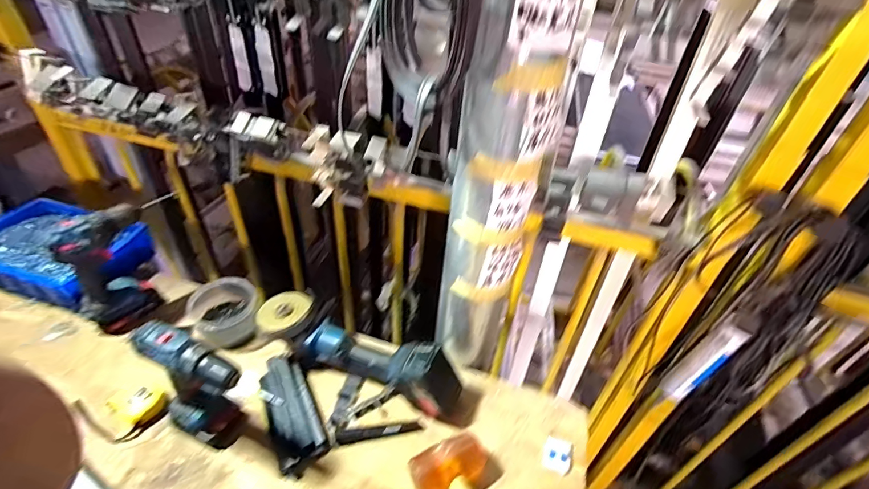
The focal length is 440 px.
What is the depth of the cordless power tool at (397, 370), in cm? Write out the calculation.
Edge pixels: (310, 331), (460, 395)
True size across the view ≈ 28.4 cm
Apparent size = √((460 - 310)² + (395 - 331)²) = 163 px
Depth = focal length · true size / apparent size = 440 · 28.4 / 163 = 76.7 cm
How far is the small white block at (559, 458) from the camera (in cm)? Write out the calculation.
Edge pixels: (559, 437), (559, 474)
True size across the view ≈ 6.0 cm
Apparent size = 474 - 437 = 37 px
Depth = focal length · true size / apparent size = 440 · 6.0 / 37 = 71.4 cm
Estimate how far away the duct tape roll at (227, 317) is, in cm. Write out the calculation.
Edge pixels: (186, 307), (260, 307)
True size across the view ≈ 14.9 cm
Apparent size = 260 - 186 = 74 px
Depth = focal length · true size / apparent size = 440 · 14.9 / 74 = 88.6 cm
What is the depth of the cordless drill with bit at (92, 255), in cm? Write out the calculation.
Edge pixels: (92, 211), (126, 331)
True size across the view ≈ 24.4 cm
Apparent size = √((126 - 92)² + (331 - 211)²) = 125 px
Depth = focal length · true size / apparent size = 440 · 24.4 / 125 = 85.9 cm
